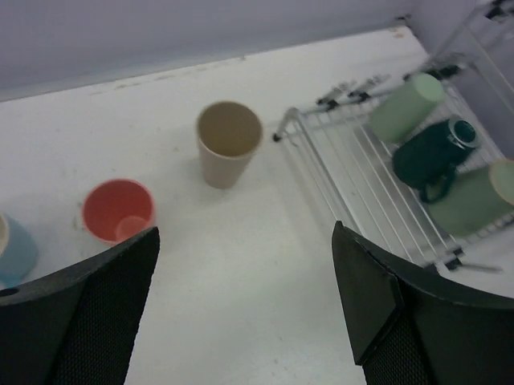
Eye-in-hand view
From the viewpoint of the camera, is the dark teal mug seen at (x=427, y=160) to the right or left of the light blue mug seen at (x=18, y=249)?
(A) right (B) left
Answer: (A) right
At a 12 cm opening, is the dark teal mug seen at (x=427, y=160) too wide for the gripper fingers?
(A) Yes (B) No
Answer: (B) No
Looking at this image, is the pink cup seen at (x=118, y=208) placed to the right or the left of the light green tumbler seen at (x=411, y=103)?
(A) left (B) right
Answer: (A) left
Picture-wise, does getting the light green tumbler seen at (x=411, y=103) to the pink cup seen at (x=118, y=208) require moving it down or up?
(A) down (B) up
Answer: (A) down
Down or up in the picture: which way must the dark teal mug seen at (x=427, y=160) go to end up at the light blue mug seen at (x=18, y=249)?
(A) up (B) down
Answer: (B) down
Is the light green tumbler seen at (x=411, y=103) narrow enough to fit between fingers that open to 12 cm?
(A) No (B) Yes
Answer: (B) Yes
